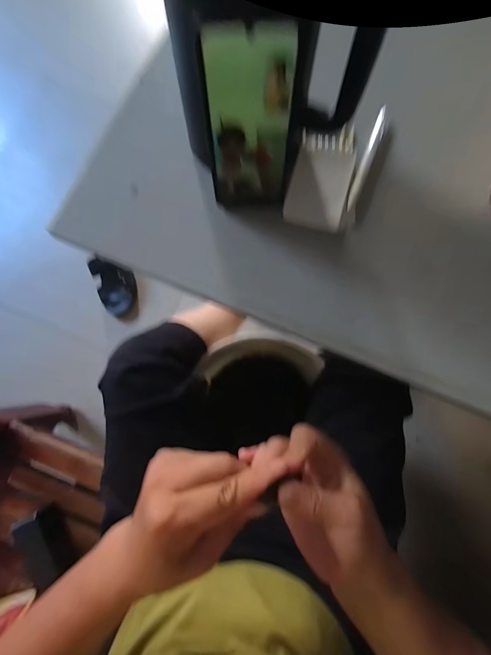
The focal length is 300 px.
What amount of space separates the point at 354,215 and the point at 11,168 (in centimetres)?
134.5

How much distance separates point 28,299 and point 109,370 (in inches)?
26.95

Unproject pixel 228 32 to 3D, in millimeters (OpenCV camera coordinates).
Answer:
(-12, -210, 213)

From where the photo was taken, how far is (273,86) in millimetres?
244

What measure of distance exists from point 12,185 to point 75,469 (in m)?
1.11

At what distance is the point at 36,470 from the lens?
0.54 m

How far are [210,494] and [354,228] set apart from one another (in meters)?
0.32

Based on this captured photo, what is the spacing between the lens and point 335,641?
1.054 feet

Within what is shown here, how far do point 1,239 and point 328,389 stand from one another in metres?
1.18

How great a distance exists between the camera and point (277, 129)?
0.28 meters

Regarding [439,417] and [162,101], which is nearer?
[162,101]

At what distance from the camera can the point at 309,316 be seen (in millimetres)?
338

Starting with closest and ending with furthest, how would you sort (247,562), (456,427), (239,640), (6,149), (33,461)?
(239,640) → (247,562) → (33,461) → (456,427) → (6,149)

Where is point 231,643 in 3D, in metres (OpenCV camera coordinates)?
(-0.013, 0.307, 0.291)

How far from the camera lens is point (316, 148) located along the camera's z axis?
0.37m

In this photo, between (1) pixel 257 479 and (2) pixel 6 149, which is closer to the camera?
(1) pixel 257 479

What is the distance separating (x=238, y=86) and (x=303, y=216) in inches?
5.79

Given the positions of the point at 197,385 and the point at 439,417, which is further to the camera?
the point at 439,417

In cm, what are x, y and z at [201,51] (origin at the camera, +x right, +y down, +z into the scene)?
(-3.3, -20.5, 22.2)

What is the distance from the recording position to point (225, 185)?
33.1 cm

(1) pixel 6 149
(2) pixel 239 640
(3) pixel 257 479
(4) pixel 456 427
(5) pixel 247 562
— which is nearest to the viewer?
(3) pixel 257 479

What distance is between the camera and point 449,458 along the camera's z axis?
90.4 centimetres

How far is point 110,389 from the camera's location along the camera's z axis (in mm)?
440
